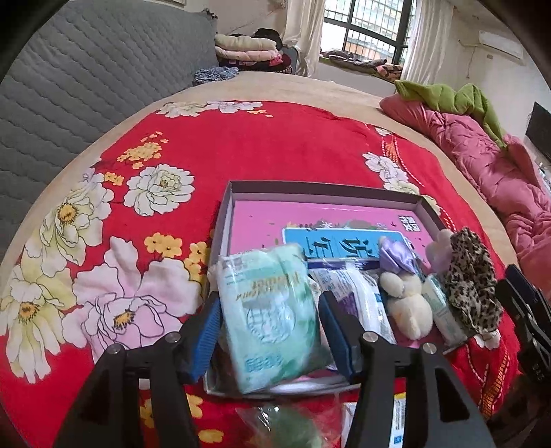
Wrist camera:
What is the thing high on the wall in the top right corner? A white air conditioner
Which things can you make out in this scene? Bed, floral blanket, open box, packets, soft toy, pink quilt, folded fabrics, window, curtains
depth of the white packet @ x=355, y=293
Give it in inches. Just the number. 5.9
Determine whether the cream plush toy @ x=410, y=303 is positioned at a distance of less than 3 in from the camera. Yes or no? no
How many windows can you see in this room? One
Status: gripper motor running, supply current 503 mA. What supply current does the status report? The reported supply current is 503 mA.
